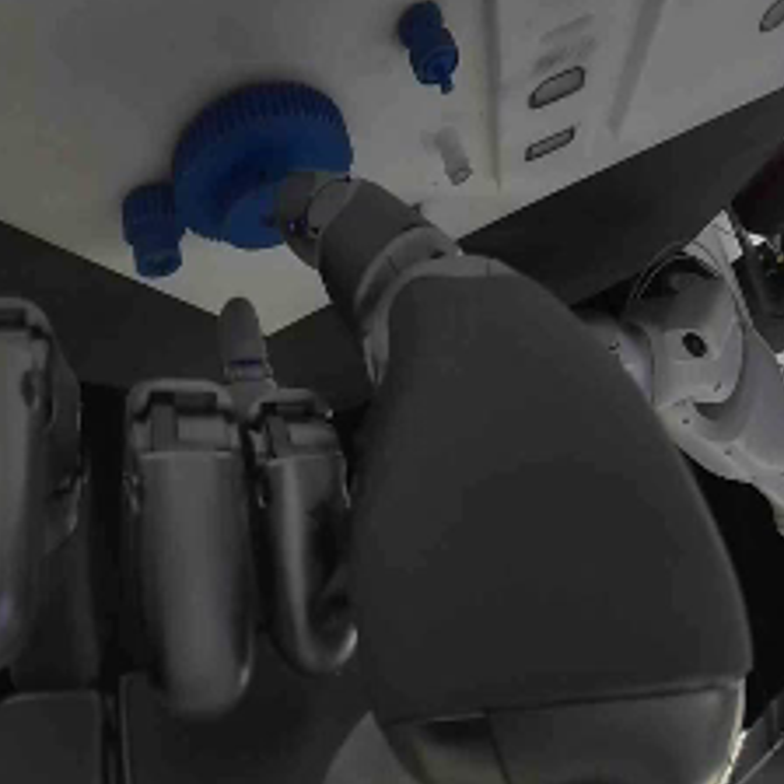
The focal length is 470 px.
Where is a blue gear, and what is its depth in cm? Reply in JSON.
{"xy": [229, 166], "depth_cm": 13.2}
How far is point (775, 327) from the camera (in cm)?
137.1
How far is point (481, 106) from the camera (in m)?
0.171
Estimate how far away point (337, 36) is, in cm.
12.2
